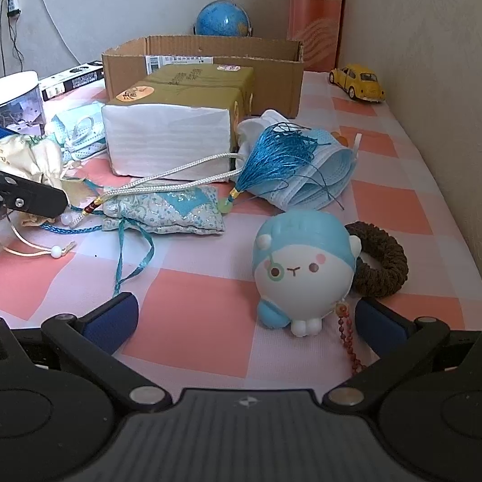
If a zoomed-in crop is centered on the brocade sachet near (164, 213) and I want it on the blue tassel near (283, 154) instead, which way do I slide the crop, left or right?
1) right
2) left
1
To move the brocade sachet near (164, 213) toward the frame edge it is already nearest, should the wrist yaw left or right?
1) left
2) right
2
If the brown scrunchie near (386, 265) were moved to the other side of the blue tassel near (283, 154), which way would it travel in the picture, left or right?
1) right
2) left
2
